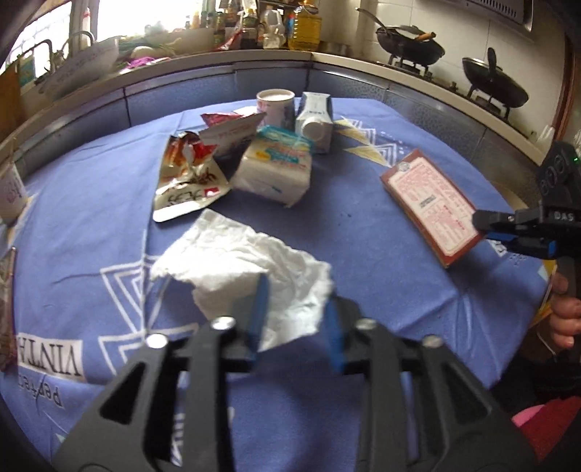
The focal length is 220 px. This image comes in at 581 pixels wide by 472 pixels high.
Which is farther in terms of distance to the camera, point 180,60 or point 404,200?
point 180,60

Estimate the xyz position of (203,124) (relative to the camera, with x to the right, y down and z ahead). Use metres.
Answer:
(-0.153, -0.178, 0.325)

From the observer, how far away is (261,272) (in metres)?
0.114

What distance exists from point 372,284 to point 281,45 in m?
1.172

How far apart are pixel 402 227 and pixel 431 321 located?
98 millimetres

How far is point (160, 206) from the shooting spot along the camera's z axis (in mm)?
185

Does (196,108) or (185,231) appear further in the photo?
(196,108)

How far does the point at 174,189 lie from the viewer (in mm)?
198

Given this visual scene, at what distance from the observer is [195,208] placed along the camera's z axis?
189mm

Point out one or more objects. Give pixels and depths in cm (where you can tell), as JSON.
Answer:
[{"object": "tissue pack", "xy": [275, 167], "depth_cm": 18.1}, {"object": "red seasoning box", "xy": [431, 204], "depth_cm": 18.7}, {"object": "blue tablecloth", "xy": [363, 254], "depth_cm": 17.9}, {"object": "crumpled white tissue", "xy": [251, 268], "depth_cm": 11.5}, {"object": "milk carton", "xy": [316, 120], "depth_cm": 23.8}, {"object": "mug", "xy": [11, 189]}]

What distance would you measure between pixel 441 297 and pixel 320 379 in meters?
0.122

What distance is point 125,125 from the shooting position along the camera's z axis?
461 mm

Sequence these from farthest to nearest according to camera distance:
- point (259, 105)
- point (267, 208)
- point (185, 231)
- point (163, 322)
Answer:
point (259, 105) → point (267, 208) → point (185, 231) → point (163, 322)

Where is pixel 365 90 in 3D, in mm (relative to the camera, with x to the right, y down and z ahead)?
(268, -527, 701)

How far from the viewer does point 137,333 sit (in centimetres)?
11.3

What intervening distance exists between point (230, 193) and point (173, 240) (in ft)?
0.244

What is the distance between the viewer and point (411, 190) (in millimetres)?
207

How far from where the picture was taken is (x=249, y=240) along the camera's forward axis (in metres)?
0.130
